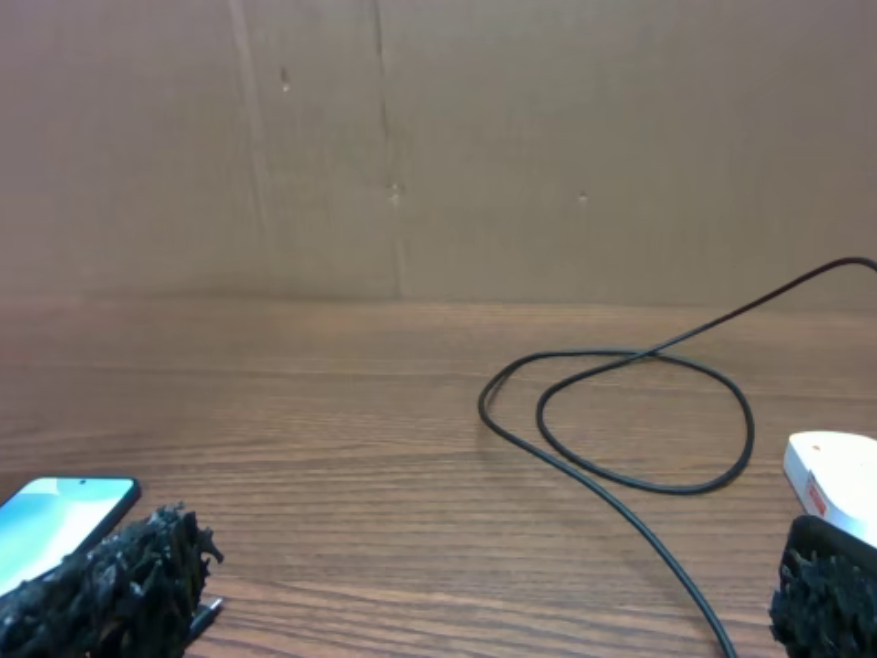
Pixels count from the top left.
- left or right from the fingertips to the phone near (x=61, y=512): left
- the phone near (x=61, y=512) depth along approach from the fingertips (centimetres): 20
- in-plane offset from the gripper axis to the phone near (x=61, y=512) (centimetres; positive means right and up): (-26, -17)
